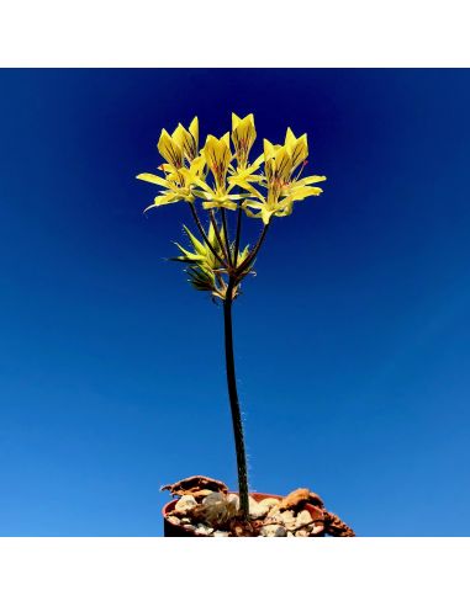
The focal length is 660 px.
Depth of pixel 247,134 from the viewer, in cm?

24.1

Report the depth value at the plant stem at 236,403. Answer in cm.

24.0

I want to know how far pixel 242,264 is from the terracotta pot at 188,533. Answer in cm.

9.9

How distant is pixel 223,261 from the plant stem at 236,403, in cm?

5.3

